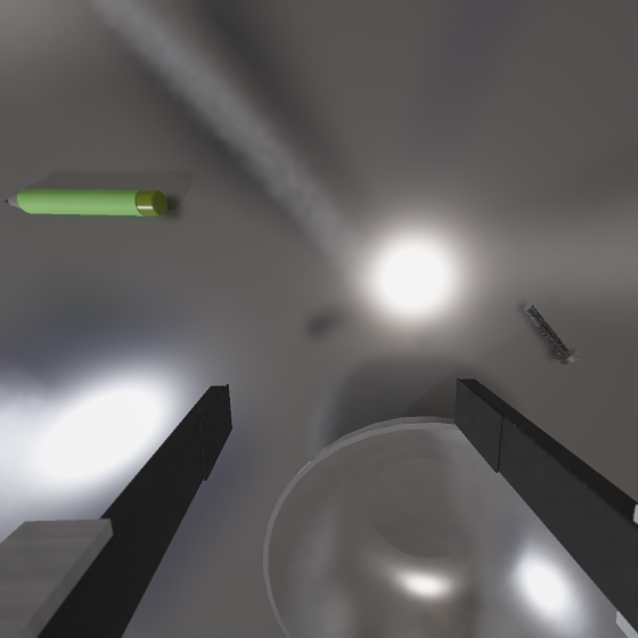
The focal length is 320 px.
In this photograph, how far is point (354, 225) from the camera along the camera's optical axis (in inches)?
8.45

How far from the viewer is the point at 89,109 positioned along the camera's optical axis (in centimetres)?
23.7

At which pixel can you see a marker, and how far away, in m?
(91,202), 0.230 m

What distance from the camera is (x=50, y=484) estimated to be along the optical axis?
305 mm

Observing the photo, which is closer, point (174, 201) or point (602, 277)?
point (602, 277)

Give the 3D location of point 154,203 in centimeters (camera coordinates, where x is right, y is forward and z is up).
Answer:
(-11.3, 22.3, 8.0)

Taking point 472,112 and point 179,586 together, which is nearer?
point 472,112

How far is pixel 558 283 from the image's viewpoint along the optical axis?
7.77 inches

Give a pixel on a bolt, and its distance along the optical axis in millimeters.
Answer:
(551, 337), 196 millimeters

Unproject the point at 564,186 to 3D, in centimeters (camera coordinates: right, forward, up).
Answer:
(14.3, 18.9, 7.8)

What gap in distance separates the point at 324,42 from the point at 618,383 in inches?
10.98

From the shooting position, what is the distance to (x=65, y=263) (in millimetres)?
262

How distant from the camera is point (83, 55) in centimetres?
23.1

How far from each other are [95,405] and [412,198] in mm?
304

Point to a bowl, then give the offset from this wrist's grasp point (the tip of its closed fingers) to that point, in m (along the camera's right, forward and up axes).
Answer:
(419, 546), offset (0.063, 0.091, -0.129)

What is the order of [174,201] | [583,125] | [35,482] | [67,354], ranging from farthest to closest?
[35,482] > [67,354] > [174,201] > [583,125]

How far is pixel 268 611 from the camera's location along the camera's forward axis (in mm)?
280

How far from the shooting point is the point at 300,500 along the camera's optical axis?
211 millimetres

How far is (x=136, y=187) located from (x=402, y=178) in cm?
19.2

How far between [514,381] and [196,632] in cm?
35.9
